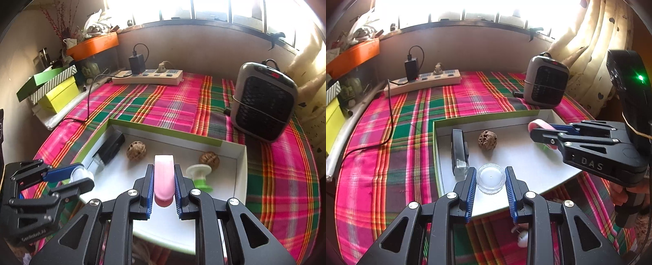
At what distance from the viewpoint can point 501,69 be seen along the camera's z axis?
533mm

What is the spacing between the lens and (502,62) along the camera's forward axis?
1.688 ft

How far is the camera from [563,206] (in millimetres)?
59

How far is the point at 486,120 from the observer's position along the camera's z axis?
0.723 ft

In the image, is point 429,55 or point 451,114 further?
point 429,55

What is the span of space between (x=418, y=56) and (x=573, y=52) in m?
0.673

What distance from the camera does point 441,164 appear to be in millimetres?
172

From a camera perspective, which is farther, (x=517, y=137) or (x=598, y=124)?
(x=517, y=137)

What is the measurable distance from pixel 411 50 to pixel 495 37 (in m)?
0.349

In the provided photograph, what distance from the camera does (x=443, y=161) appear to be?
176 millimetres

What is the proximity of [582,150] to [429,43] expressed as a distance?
0.568 meters

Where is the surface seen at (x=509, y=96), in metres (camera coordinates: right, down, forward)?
(0.059, -0.100, 0.345)

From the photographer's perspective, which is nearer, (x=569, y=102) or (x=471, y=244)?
(x=471, y=244)

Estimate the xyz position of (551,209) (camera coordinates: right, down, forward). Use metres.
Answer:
(0.039, 0.047, 0.062)

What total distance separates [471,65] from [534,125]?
45.0 cm

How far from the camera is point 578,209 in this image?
5.2 centimetres

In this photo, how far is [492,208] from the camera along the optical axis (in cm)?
13.8

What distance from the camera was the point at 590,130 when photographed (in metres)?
0.125

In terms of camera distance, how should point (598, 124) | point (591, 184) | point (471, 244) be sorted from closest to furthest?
1. point (471, 244)
2. point (598, 124)
3. point (591, 184)

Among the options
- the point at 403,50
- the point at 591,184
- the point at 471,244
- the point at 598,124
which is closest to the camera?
the point at 471,244

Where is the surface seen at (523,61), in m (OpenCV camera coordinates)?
(0.163, -0.339, 0.525)

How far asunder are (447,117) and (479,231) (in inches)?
8.18

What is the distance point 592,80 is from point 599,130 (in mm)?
697
